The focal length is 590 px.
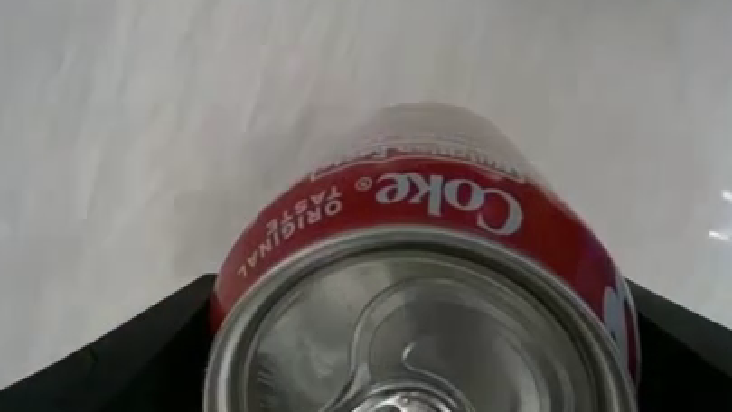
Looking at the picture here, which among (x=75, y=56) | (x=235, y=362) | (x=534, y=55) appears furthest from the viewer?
(x=534, y=55)

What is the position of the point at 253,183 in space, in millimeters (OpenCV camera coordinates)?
(-40, -8, 206)

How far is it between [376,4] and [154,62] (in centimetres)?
8.0

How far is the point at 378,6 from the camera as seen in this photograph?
0.677ft

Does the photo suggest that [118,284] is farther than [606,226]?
No

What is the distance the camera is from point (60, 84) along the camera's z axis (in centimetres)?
19.3

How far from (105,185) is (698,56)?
0.221 m

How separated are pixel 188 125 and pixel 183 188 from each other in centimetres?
2.2

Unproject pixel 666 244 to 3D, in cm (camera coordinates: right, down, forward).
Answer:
(11.3, 1.5, 23.0)

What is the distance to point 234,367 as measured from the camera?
0.083 m

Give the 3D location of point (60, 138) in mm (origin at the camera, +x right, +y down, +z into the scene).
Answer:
(-106, -24, 195)

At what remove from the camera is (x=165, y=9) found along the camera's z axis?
0.196 meters

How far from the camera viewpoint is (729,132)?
229 mm

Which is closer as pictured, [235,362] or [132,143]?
[235,362]

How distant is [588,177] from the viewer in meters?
0.223

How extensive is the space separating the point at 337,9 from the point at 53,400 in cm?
17.2

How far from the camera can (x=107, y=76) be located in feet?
0.641

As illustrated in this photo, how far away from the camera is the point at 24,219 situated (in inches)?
7.70

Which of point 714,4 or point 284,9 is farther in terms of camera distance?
point 714,4

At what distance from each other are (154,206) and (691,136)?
20.0cm

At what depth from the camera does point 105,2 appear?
19.3 centimetres

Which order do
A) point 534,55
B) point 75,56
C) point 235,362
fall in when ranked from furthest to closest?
point 534,55 → point 75,56 → point 235,362

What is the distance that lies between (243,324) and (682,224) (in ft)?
0.663
